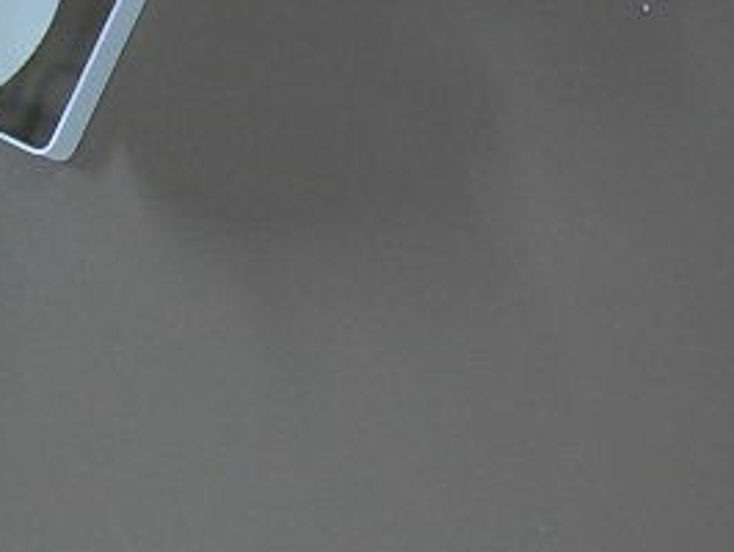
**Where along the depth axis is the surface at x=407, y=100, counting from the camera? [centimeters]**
Around 40.9 centimetres

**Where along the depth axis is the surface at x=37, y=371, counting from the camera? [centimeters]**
Around 42.8 centimetres

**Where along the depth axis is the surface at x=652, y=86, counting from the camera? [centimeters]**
Around 39.2 centimetres

